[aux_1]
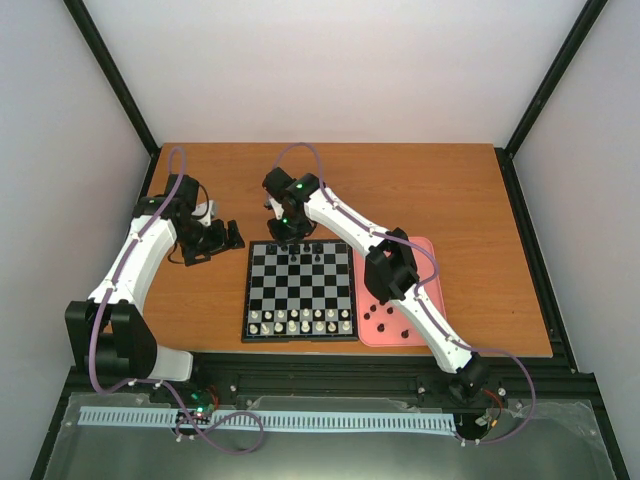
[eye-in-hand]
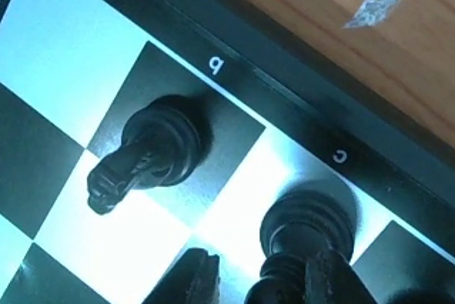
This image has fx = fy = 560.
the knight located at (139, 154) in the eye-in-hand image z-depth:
10.0cm
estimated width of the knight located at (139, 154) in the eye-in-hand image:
1.5cm
